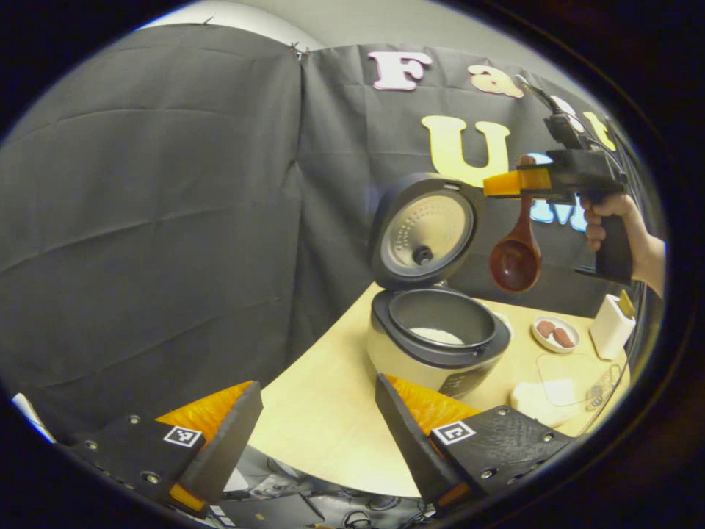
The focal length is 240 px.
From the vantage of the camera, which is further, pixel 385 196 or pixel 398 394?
pixel 385 196

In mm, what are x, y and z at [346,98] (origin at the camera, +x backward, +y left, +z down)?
(-853, -15, -899)

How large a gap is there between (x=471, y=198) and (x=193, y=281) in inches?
31.84

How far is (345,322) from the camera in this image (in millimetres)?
688

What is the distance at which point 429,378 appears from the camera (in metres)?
0.316

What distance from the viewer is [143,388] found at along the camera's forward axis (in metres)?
0.436

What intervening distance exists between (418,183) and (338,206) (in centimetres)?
69.0

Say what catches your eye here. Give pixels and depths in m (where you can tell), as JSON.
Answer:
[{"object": "white holder", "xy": [609, 327]}, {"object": "rice cooker", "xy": [433, 353], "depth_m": 0.331}, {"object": "clear container", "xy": [562, 371]}, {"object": "small dish", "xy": [554, 333]}, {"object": "wooden spoon", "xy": [515, 261]}]

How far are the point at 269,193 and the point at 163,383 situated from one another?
0.936 m

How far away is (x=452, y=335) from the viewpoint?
20.81 inches

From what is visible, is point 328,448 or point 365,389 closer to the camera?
point 328,448

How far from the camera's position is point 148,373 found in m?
0.467

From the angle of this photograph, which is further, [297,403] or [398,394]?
[297,403]

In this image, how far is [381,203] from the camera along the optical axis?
41.5 centimetres

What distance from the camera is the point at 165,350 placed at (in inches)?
21.22

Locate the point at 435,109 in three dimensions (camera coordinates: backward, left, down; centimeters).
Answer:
(-74.5, -38.5, -74.4)

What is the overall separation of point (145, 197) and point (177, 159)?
0.567 feet

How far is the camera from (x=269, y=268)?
932 mm
